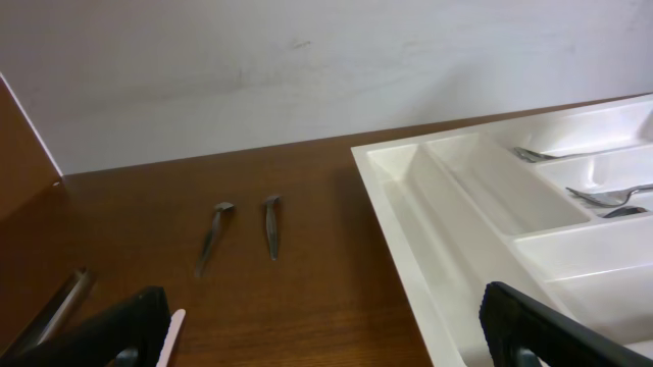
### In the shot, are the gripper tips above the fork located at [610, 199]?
no

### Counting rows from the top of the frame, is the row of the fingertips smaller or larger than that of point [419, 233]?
larger

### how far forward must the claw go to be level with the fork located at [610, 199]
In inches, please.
9.6

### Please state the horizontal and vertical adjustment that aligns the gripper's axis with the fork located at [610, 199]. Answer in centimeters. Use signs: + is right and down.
30.9, 10.0

